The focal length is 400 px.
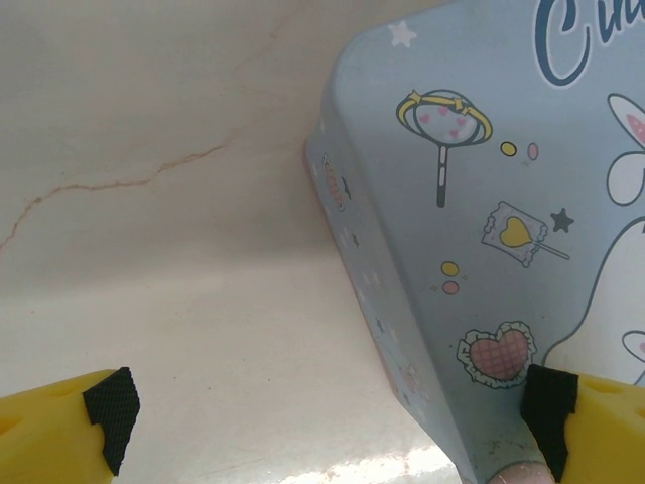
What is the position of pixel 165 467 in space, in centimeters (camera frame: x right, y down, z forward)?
(-6.0, 8.6, 14.9)

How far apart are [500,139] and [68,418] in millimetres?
105

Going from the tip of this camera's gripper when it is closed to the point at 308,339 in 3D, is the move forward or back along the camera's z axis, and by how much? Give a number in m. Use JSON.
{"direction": "forward", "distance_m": 0.064}

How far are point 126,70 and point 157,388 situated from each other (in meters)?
0.119

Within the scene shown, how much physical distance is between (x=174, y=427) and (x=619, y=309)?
15.0 cm

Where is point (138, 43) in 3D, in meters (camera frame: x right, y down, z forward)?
(-0.068, -0.073, 0.146)

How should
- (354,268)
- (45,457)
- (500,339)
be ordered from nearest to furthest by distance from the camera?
(45,457)
(500,339)
(354,268)

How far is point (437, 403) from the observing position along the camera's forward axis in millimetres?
96

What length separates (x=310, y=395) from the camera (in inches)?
6.23

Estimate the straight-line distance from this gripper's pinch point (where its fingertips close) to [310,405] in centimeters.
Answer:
7.2

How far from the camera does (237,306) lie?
15.3 cm

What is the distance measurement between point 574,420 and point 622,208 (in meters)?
0.053

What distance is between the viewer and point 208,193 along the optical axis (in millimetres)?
151

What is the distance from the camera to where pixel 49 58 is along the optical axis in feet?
0.462

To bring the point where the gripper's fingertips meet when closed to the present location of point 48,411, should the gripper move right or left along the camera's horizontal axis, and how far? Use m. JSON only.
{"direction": "left", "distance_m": 0.051}

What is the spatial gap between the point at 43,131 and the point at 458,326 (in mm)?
152

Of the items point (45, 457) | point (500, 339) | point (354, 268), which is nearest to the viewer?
point (45, 457)

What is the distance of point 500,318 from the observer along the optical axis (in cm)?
8.9

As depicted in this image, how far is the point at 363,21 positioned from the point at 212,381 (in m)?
0.155

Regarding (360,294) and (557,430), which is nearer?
(557,430)

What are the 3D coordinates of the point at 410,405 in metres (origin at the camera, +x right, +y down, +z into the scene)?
(0.031, 0.059, 0.141)

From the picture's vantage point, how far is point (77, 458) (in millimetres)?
74

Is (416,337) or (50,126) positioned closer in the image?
(416,337)

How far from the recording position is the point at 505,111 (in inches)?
3.54

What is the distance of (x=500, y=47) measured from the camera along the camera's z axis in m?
0.089

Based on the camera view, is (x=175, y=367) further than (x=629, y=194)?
Yes

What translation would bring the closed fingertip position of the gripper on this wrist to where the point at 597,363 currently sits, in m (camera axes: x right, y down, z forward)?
(0.065, -0.005, 0.001)
